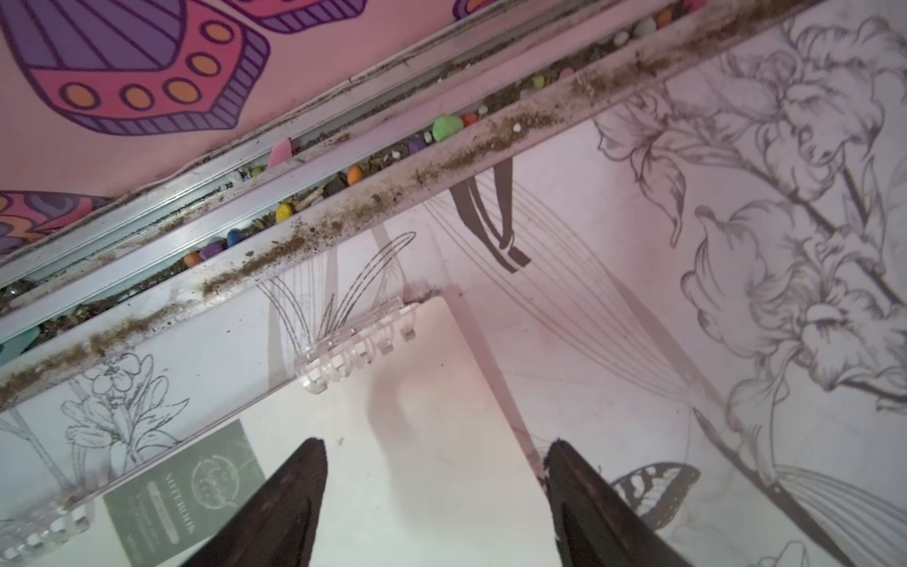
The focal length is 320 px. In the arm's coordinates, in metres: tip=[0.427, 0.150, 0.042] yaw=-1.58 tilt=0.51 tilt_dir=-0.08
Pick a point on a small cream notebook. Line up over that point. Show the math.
Small cream notebook: at (432, 493)
Spot straight below the gripper: (436, 425)
Offset right in the image: about -0.002 m
Offset up in the image: about -0.024 m
Image right, in the arm's axes = (cos(yaw), sin(yaw)) = (cos(-1.58), sin(-1.58)) = (-0.009, -1.000)
Image up, in the arm's axes = (-sin(yaw), cos(yaw)) = (1.000, -0.009)
Move = offset right * image right + offset up * image up = -0.002 * (-0.009, -1.000) + (-0.024) * (1.000, -0.009) = (-0.024, 0.002) m
Goal = tip + move = (0.427, 0.150) + (-0.024, 0.002) = (0.403, 0.152) m
Length of the move = sqrt((-0.024)^2 + 0.002^2) = 0.024 m
Lined up before the move (within 0.02 m)? 0.024 >= 0.02, so no
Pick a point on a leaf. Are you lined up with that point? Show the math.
Leaf: at (92, 438)
Spot straight below the gripper: (436, 425)
Offset right in the image: about -0.136 m
Offset up in the image: about -0.006 m
Image right, in the arm's axes = (cos(yaw), sin(yaw)) = (cos(-1.58), sin(-1.58)) = (-0.009, -1.000)
Image up, in the arm's axes = (-sin(yaw), cos(yaw)) = (1.000, -0.009)
Move = offset right * image right + offset up * image up = -0.136 * (-0.009, -1.000) + (-0.006) * (1.000, -0.009) = (-0.005, 0.136) m
Goal = tip + move = (0.427, 0.150) + (-0.005, 0.136) = (0.422, 0.286) m
Length of the move = sqrt((-0.005)^2 + 0.136^2) = 0.136 m
Lined up (within 0.02 m)? 0.136 >= 0.02, so no
